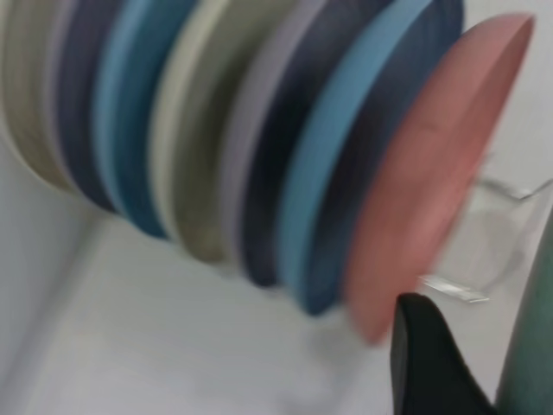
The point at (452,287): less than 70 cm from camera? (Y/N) Y
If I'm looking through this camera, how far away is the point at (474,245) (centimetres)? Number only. 39.7
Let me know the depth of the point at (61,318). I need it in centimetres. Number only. 46.6
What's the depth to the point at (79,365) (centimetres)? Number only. 45.3
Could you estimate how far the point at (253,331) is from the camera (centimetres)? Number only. 42.2
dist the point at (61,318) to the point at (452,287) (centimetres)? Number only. 32.9
